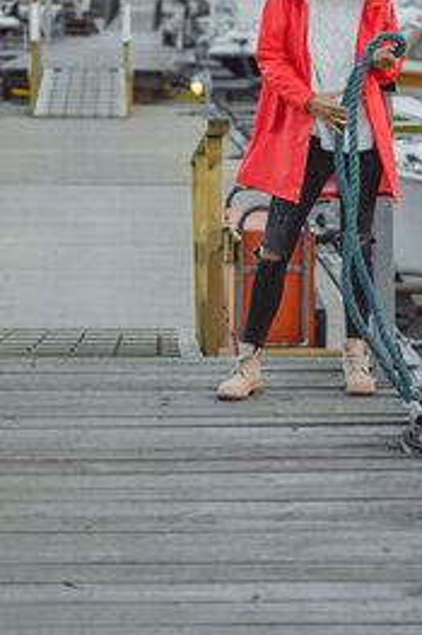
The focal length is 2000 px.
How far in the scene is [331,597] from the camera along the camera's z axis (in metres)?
5.05

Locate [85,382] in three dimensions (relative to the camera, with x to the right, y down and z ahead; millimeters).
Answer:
(-482, 250, 7743)

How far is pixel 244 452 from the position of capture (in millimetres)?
6555

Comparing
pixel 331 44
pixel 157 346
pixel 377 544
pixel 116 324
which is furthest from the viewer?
pixel 116 324

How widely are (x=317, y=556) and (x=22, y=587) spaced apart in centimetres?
79

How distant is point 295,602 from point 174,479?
1280 millimetres

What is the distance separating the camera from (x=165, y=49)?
40.8 meters

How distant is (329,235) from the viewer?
10785 millimetres

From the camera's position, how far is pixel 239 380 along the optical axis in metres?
7.36

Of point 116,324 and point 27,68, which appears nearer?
point 116,324

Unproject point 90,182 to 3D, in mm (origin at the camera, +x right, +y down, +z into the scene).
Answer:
(-1274, -1429, 21157)

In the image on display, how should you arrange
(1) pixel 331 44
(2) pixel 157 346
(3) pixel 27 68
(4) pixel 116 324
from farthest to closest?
(3) pixel 27 68 > (4) pixel 116 324 > (2) pixel 157 346 > (1) pixel 331 44

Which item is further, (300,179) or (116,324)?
(116,324)

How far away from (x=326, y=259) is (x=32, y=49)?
61.4 feet

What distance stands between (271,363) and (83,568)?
2.88 meters

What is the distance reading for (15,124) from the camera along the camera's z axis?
28.1 m

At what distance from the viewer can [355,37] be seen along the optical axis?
7250 millimetres

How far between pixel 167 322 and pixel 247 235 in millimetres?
2900

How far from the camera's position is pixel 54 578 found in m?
5.26

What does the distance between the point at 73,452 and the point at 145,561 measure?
126 cm

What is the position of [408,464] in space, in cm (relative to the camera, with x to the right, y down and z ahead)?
(63, 47, 635)

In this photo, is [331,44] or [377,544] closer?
[377,544]

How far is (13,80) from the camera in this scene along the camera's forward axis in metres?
32.8
